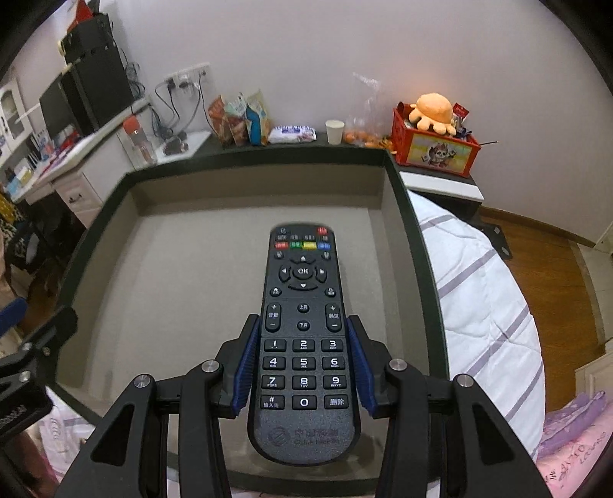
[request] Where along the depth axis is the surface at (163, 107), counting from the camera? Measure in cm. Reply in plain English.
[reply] Roughly 83.0 cm from the viewpoint.
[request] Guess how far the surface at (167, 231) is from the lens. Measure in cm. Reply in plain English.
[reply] Depth: 21.8 cm.
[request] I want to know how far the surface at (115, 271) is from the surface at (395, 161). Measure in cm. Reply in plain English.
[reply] Just about 92.2 cm.
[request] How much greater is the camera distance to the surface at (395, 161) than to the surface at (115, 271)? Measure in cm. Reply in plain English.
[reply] Just about 61.3 cm.
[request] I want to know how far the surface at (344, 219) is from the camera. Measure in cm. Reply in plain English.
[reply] That's 21.2 cm.
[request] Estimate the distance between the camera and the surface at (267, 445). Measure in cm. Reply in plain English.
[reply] Looks like 6.9 cm.
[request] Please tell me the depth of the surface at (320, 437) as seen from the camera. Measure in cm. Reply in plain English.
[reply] It's about 7.2 cm away.
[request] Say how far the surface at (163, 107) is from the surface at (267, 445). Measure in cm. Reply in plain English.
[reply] It's about 130.9 cm.
